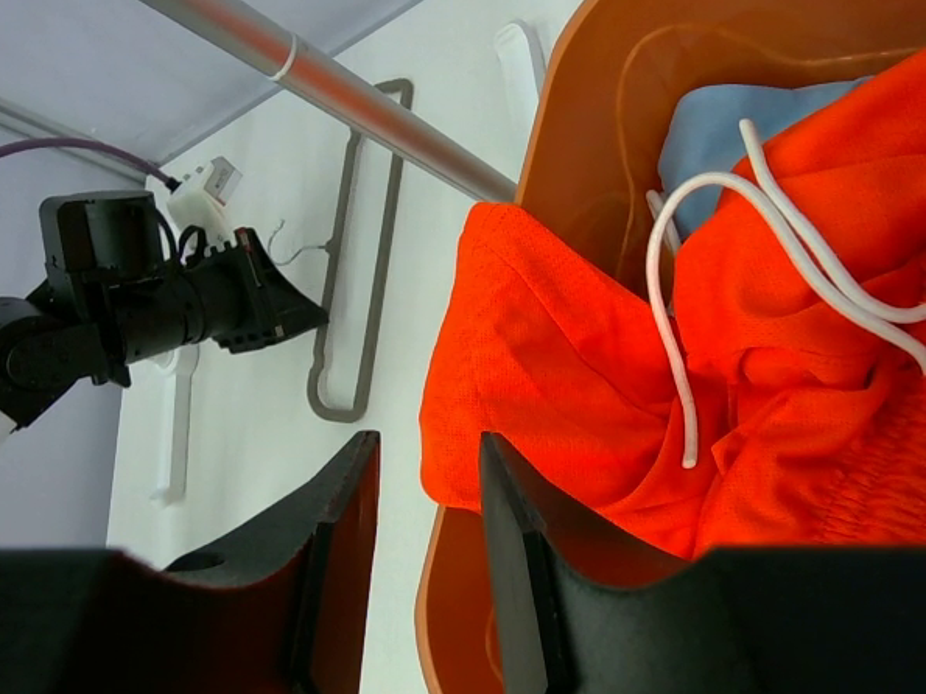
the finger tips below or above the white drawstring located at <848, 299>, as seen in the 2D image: Below
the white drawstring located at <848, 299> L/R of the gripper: Right
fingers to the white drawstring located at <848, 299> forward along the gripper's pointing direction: 82 mm
